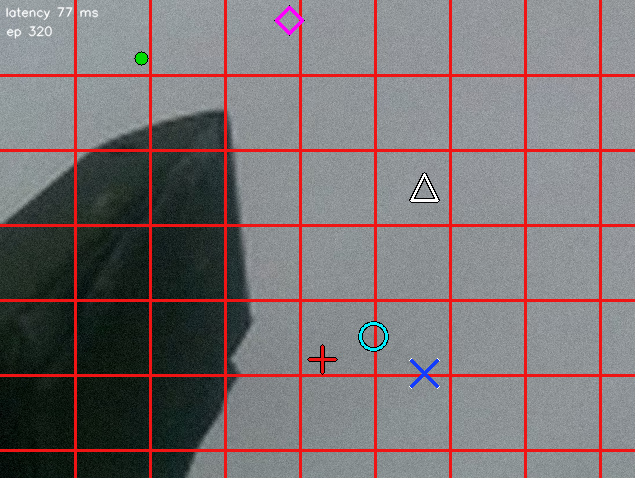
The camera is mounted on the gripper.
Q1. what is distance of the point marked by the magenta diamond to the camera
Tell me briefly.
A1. The point marked by the magenta diamond sits about 9.5 inches away.

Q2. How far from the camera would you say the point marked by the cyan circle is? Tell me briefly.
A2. Looks like 7.9 inches.

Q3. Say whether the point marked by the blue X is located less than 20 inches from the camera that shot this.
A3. yes

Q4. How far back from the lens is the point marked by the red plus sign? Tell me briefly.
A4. Close to 7.8 inches.

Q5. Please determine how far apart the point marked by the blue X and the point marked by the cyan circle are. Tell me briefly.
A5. About 0.5 inches.

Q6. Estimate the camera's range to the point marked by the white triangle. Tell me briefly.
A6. It's 8.5 inches away.

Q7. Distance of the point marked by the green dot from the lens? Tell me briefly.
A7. Estimated at 9.3 inches.

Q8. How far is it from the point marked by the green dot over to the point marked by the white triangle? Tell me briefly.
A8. I get 2.8 inches.

